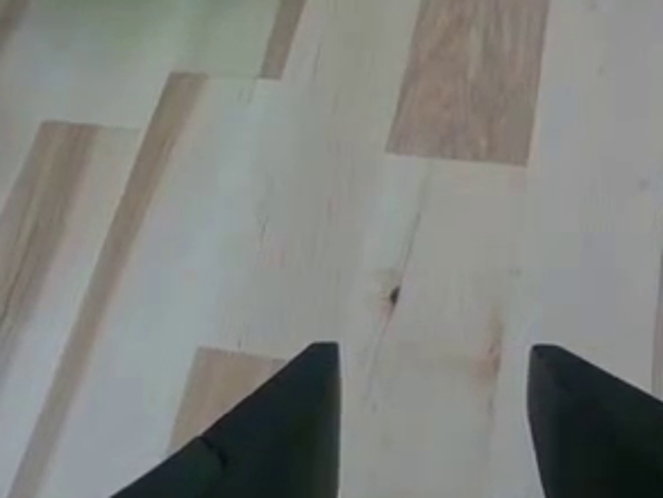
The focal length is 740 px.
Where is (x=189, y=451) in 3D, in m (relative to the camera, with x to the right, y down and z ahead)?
(-0.014, 0.020, 0.073)

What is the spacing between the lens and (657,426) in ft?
0.25

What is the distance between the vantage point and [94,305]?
243 mm

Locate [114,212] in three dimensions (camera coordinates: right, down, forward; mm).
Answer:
(-74, -12, 258)

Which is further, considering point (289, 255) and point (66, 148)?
point (66, 148)

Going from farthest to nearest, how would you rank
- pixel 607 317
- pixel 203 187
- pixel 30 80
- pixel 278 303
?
pixel 30 80
pixel 203 187
pixel 278 303
pixel 607 317

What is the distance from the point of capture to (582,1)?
25.8cm

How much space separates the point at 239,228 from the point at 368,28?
90mm

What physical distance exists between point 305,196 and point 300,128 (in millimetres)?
28

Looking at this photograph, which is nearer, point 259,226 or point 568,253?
point 568,253

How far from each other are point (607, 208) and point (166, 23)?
0.18 metres

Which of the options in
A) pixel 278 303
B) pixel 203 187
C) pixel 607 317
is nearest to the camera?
pixel 607 317

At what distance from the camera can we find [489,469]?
0.20m

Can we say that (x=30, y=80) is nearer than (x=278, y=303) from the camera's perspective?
No

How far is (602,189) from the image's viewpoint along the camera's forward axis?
22.5 centimetres

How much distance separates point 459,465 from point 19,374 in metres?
0.14

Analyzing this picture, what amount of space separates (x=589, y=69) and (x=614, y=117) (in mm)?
21

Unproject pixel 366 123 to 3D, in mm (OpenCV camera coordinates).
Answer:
(12, -43, 253)

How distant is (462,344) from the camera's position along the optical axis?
8.39 inches

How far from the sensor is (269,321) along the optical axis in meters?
0.23

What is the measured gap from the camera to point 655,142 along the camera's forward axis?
0.749 ft

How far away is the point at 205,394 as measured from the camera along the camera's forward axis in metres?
0.22

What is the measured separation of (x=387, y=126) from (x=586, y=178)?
0.223 ft
